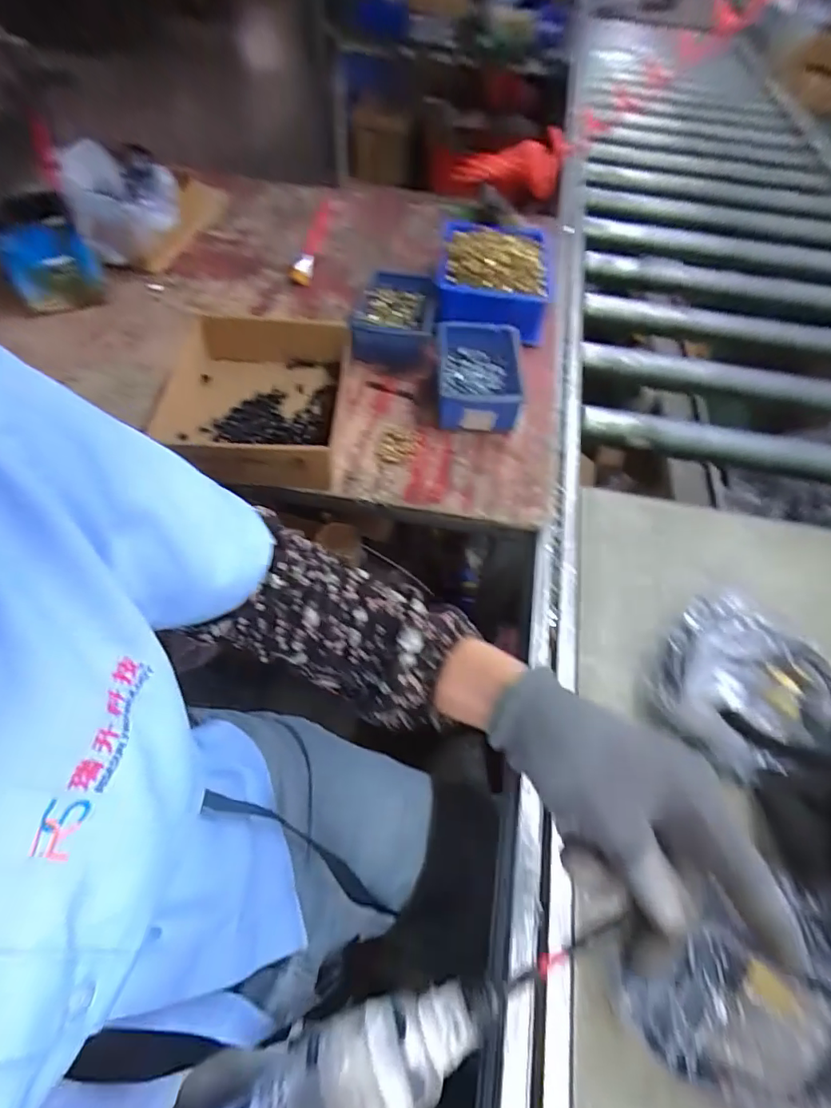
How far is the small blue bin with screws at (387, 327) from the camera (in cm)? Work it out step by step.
Opposite edges: (392, 272), (392, 370)
Actual span: about 12.9 cm
Span in the image = 370 - 272 = 98 px
Focal length: about 520 px
Distance from the camera = focal length * actual span / span in the image = 520 * 12.9 / 98 = 68.4 cm
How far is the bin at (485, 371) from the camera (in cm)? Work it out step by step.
Opposite edges: (479, 323), (479, 432)
Actual span: about 12.8 cm
Span in the image = 432 - 323 = 109 px
Distance from the camera = focal length * actual span / span in the image = 520 * 12.8 / 109 = 61.1 cm
